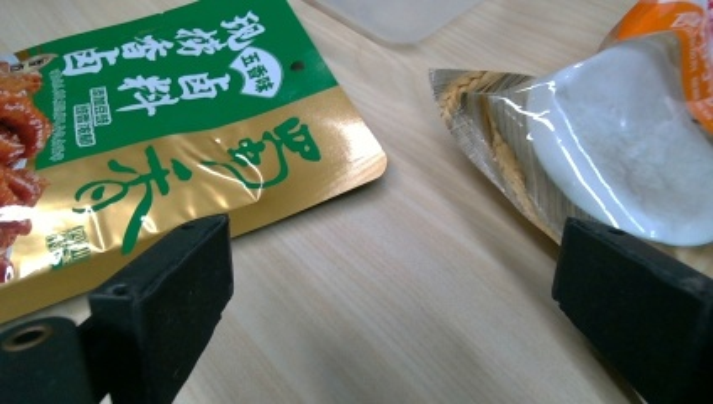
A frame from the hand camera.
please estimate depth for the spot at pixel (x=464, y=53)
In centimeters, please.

21.5

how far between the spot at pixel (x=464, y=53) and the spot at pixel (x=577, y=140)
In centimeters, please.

10.4

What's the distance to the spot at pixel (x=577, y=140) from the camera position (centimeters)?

13.5

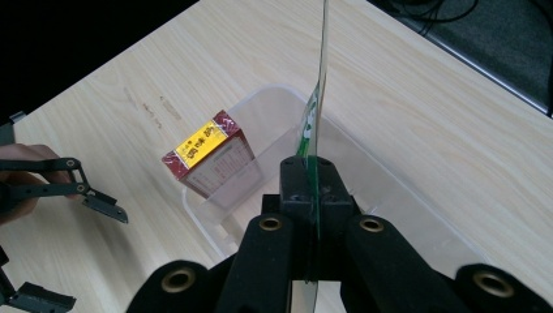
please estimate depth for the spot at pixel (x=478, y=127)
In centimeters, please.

31.7

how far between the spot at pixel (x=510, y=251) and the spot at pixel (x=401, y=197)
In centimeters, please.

14.3

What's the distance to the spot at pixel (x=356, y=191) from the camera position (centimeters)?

28.5

